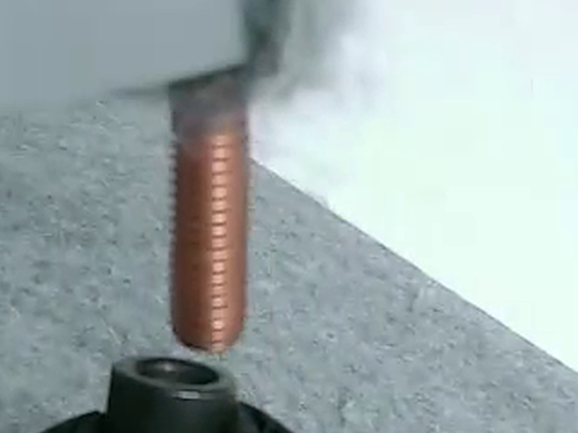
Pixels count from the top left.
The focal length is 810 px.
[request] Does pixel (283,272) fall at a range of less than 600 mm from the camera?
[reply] yep
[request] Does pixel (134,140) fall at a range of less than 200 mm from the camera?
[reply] nope
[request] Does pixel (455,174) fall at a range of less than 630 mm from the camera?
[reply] yep
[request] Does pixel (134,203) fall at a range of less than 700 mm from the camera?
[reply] yep
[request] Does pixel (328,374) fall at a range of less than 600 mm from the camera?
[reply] yep
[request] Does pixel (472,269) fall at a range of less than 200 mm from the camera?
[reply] nope
